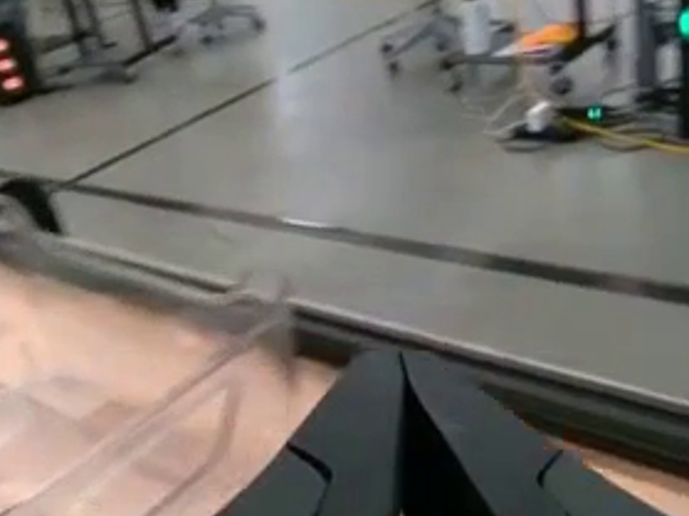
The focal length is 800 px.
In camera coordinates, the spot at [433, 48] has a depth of 14.2 feet.
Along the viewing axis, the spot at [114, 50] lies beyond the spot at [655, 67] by 7.6 feet.
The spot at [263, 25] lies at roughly 18.1 feet from the camera.
